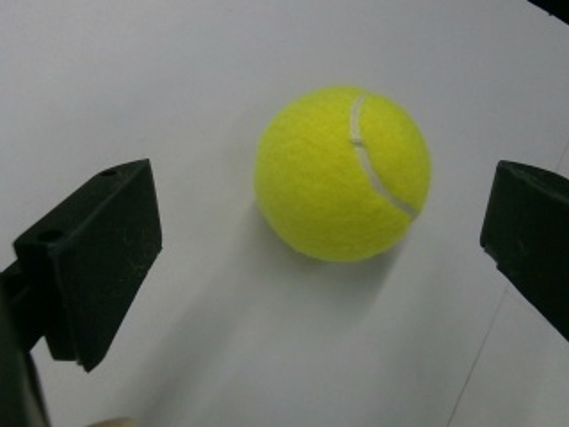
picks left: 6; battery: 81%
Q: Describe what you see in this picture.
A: A bright yellow tennis ball with a pale curved seam rests on a white surface, with dark gripper fingers on either side of it.
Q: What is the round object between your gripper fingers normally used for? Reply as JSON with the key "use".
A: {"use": "playing tennis"}
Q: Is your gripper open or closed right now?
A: My gripper is open.
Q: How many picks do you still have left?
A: I have 6 picks left.
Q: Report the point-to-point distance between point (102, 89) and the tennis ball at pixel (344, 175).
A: About 13.6 cm.
